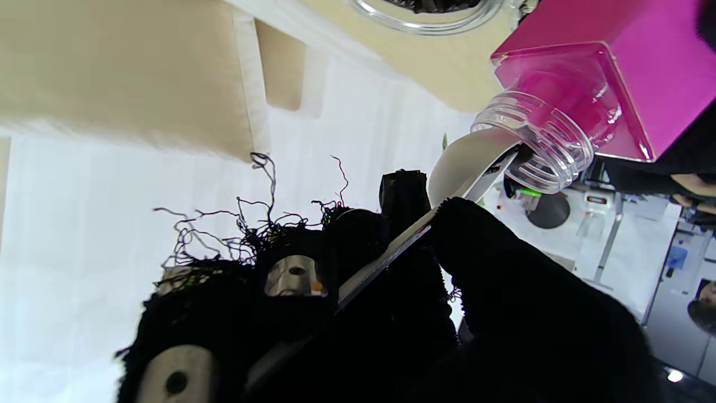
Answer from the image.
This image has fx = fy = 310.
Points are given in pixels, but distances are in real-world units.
Estimate the distance that separates the spot at x=18, y=26 and the spot at x=177, y=259. Reply in plain English.

It's about 0.297 m.

Tell me the distance from the camera to the spot at x=246, y=20. Reply in plain English.

Roughly 0.439 m.

The spot at x=18, y=26 nearer to the lens than the spot at x=604, y=276? Answer yes or no.

Yes.

The spot at x=684, y=281 is it farther from camera than the spot at x=177, y=259? Answer yes or no.

Yes.

Can you tell how far the spot at x=70, y=24 is from the camera? Reply in plain English.

It's about 0.312 m away.

How far does the camera sit from the spot at x=656, y=99? Reply in plain English.

0.104 m from the camera.

